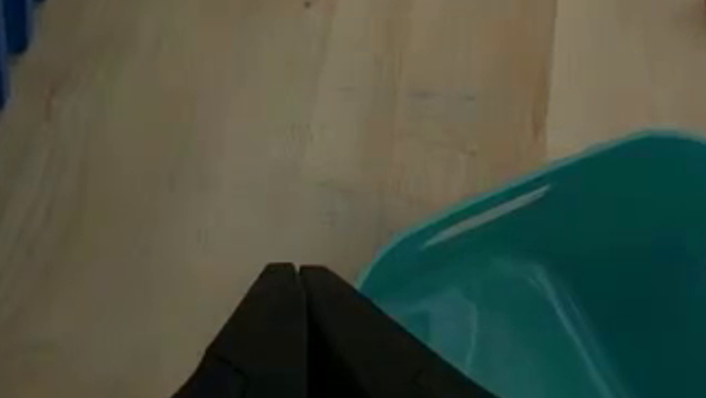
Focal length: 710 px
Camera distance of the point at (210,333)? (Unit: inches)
Roughly 12.4in
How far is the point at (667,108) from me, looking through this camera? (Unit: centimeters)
Roughly 44.2cm
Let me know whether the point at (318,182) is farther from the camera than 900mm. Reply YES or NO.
NO
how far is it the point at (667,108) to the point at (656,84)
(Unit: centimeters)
Roughly 1.6cm
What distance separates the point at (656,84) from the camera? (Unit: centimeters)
Roughly 44.6cm
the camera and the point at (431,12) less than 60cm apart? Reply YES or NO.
YES
